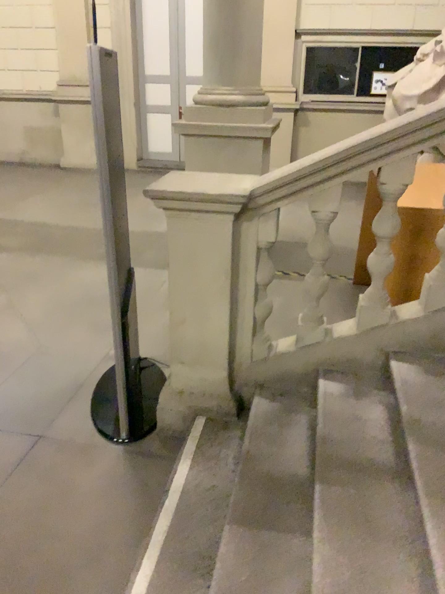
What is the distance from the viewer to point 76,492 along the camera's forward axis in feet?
7.22

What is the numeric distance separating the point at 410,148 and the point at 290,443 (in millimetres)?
1290

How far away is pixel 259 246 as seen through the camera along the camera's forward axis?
223 centimetres

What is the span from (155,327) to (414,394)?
1837mm

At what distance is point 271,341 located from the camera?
8.18ft

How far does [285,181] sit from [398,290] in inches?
46.0

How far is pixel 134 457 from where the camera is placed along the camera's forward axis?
94.7 inches

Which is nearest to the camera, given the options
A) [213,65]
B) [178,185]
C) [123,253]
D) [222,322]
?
[178,185]

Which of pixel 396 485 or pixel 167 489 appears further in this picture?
pixel 167 489

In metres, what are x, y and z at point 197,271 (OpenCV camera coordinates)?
(-0.11, -0.09, 2.24)

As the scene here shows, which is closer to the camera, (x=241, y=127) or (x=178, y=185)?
(x=178, y=185)

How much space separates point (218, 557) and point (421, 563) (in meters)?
0.63

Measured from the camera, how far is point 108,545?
77.4 inches

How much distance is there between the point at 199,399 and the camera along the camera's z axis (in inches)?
98.7

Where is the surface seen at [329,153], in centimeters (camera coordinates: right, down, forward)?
(43, -55, 199)

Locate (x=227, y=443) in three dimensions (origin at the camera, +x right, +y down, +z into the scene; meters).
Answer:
(0.03, 0.71, 2.30)

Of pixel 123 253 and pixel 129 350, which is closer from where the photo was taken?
pixel 129 350

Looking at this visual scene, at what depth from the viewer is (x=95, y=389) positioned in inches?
112

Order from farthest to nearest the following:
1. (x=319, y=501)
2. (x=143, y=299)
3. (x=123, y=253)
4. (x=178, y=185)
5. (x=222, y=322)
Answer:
(x=143, y=299)
(x=123, y=253)
(x=222, y=322)
(x=178, y=185)
(x=319, y=501)

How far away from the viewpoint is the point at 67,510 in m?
2.11

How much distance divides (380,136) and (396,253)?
0.98 meters

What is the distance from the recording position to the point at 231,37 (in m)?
4.17

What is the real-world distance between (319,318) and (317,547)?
7.52 ft
